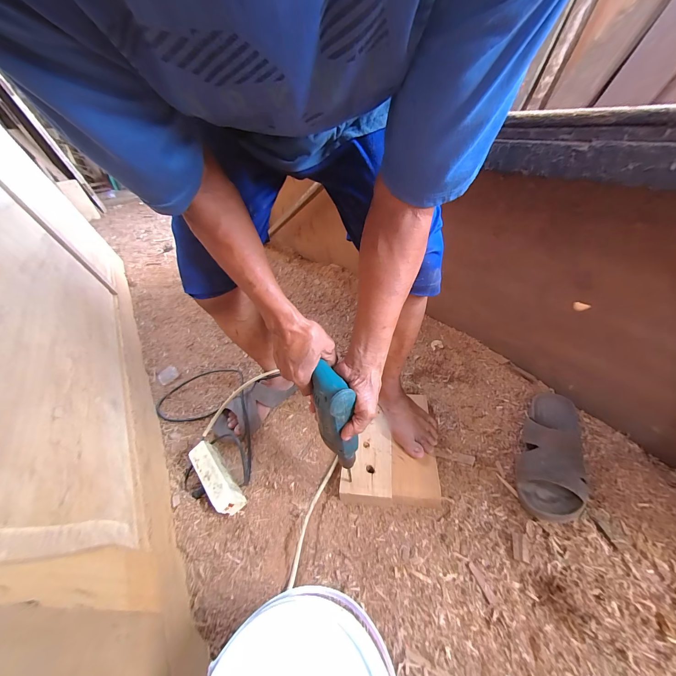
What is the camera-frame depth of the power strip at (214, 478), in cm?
57.3
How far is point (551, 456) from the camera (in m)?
0.557
